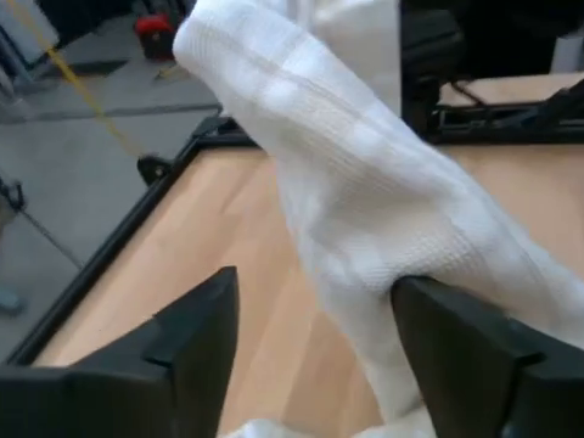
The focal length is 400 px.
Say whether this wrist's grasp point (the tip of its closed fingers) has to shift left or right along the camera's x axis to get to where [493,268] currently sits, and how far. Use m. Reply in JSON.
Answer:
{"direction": "right", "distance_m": 0.039}

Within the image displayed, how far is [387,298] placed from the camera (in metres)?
0.104

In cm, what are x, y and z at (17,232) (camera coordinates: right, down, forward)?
(-163.5, 8.3, 227.5)

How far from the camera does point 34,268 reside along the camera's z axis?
1992mm

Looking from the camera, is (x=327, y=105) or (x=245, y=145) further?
(x=245, y=145)

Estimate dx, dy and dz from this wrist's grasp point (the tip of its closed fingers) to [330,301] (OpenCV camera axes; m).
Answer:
(0.005, 0.005, 0.008)

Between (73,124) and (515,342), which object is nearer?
(515,342)

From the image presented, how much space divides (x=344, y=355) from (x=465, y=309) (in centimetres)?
29.5

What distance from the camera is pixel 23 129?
345.6cm

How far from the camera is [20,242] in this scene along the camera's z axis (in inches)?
86.36

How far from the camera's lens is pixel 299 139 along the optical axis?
0.098m

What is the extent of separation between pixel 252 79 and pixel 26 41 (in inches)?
178.26

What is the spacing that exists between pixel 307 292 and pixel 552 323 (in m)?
0.326

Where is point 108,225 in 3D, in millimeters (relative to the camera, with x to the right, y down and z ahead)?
(-989, 36, 2090)

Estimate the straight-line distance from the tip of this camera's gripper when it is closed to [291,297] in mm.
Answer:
314

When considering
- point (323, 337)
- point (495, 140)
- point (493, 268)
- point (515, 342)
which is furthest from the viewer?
point (495, 140)

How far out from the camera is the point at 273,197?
551 millimetres

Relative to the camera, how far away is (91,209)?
2244mm

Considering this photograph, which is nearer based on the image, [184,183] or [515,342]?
[515,342]

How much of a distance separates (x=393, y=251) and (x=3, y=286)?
2408 mm

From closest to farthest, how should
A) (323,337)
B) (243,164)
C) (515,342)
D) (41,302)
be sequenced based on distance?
(515,342), (323,337), (243,164), (41,302)

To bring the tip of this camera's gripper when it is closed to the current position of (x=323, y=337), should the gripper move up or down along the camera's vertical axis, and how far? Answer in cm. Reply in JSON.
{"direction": "down", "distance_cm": 9.2}

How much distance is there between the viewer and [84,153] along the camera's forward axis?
9.202ft

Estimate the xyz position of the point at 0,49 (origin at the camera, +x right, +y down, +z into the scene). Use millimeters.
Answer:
(-2667, -1554, 3494)

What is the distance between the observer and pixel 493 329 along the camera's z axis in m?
0.070

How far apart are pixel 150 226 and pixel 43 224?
83.36 inches

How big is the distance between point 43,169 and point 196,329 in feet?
10.764
